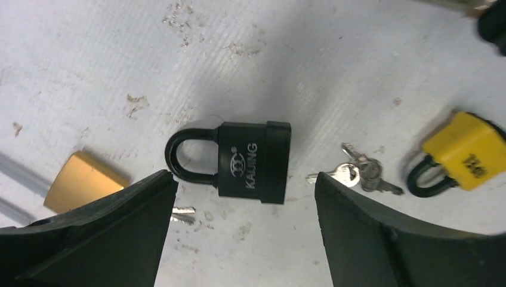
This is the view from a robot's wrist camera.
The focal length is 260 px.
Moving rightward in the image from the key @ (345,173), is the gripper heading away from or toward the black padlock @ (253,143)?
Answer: Away from
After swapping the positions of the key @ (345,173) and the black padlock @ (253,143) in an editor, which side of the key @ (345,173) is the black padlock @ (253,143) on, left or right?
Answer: Right
